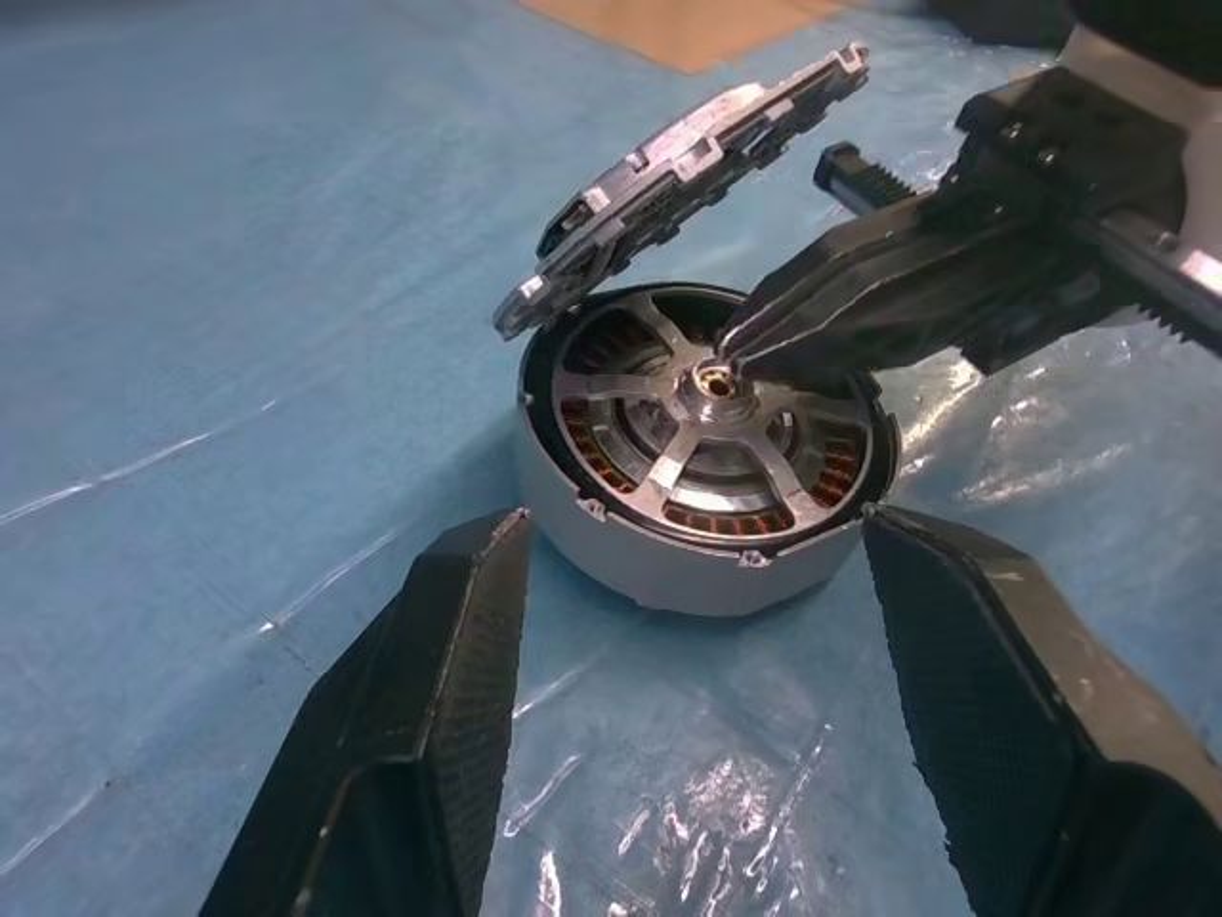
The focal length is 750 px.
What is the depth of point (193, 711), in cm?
14.8
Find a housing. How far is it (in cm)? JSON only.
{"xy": [650, 554], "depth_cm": 15.8}
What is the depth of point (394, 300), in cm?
24.2
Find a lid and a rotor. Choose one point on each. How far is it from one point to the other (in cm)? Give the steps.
Lid: pixel (669, 170), depth ≈ 13.2 cm
Rotor: pixel (705, 436), depth ≈ 17.0 cm
Gap across the image ≈ 4.7 cm
Depth gap = 17.0 − 13.2 = 3.8 cm
Straight-line distance = √(gap across the image² + depth gap²) = √(4.7² + 3.8²) = 6.0 cm
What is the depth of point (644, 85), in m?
0.393
